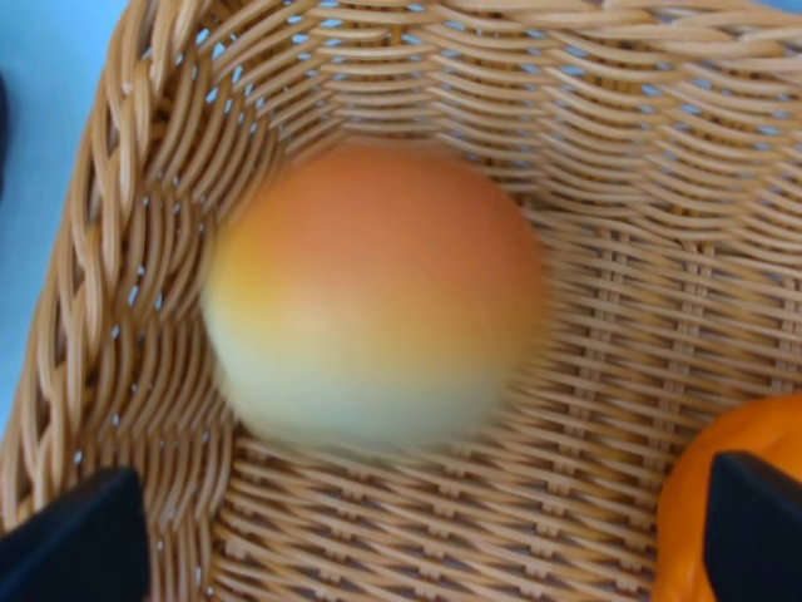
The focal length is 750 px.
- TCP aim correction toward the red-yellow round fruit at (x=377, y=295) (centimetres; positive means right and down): -0.9, -1.9
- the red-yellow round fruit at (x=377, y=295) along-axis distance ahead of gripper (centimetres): 3.9
